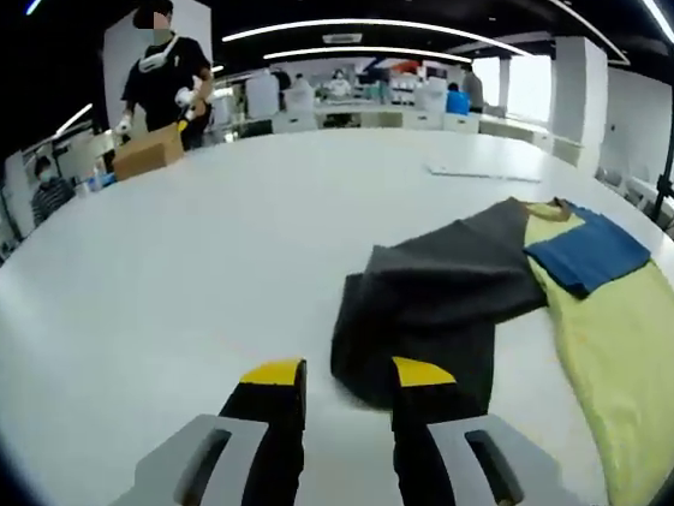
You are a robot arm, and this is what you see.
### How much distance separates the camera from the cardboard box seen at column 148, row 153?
63.9 centimetres

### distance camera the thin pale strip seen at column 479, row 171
45.0 centimetres

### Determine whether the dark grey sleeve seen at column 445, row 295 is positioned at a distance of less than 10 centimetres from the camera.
no

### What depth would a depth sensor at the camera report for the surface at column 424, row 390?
7.9 centimetres

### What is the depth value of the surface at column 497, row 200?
33.4 centimetres

